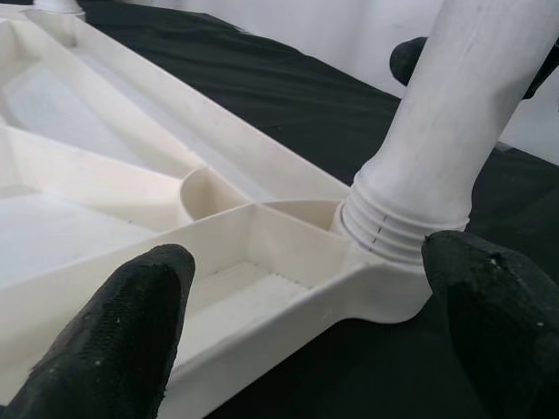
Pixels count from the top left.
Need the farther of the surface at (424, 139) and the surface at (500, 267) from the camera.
surface at (424, 139)
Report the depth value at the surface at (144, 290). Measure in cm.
7
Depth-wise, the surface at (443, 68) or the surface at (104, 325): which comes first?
surface at (104, 325)
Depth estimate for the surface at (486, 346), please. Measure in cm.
7
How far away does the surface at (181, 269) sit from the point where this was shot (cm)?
9
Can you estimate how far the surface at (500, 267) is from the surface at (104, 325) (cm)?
7
